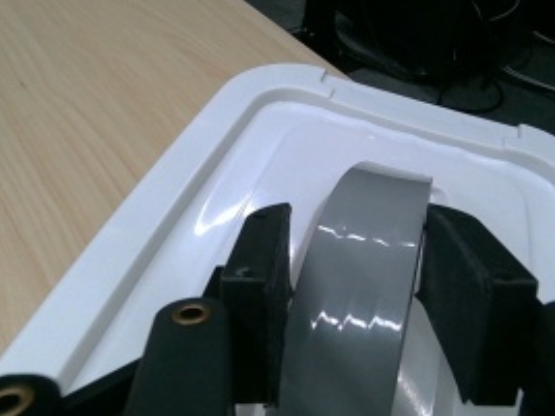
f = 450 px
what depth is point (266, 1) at Around 1867 millimetres.
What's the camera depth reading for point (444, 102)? It's roughly 1642 millimetres from the lens.
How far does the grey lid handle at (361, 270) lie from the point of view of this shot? Depth: 91 millimetres.
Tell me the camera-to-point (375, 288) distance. I'd estimate 89 millimetres.
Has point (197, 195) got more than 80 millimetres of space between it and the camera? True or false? true
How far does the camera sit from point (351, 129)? Its depth is about 194 millimetres.
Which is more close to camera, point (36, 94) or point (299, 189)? Point (299, 189) is closest.
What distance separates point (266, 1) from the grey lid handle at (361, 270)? Approximately 1979 millimetres.
